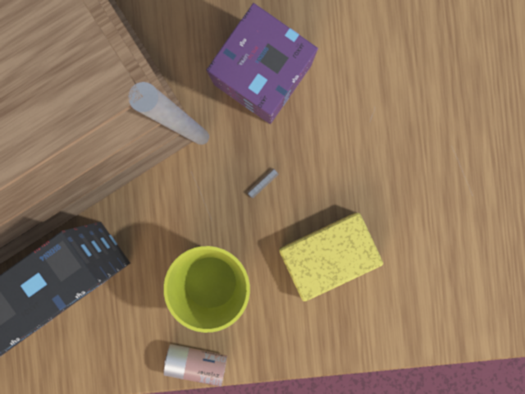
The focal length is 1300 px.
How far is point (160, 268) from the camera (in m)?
1.368
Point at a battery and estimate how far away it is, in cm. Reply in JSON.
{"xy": [195, 365], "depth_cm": 133.6}
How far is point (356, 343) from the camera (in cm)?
136.8
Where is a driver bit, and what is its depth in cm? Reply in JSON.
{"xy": [262, 183], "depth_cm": 135.9}
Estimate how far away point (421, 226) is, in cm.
136.7
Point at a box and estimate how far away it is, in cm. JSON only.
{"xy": [262, 63], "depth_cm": 117.9}
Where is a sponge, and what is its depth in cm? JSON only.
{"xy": [330, 256], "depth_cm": 133.2}
